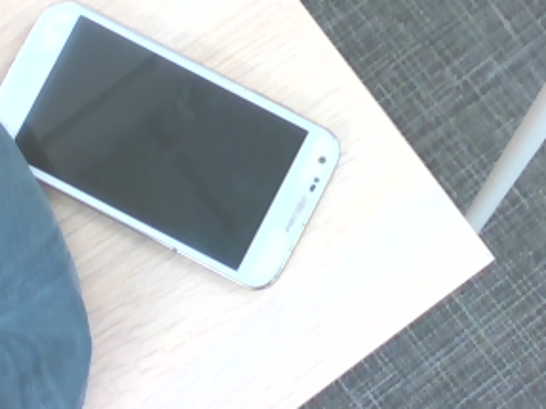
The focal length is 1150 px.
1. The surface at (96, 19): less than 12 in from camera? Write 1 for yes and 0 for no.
0
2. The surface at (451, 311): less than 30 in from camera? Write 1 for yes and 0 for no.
0
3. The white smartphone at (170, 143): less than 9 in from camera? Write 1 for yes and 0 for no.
0
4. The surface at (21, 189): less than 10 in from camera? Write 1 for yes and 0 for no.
0
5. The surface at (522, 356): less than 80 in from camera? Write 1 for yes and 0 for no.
1
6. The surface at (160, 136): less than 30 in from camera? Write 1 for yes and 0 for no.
1
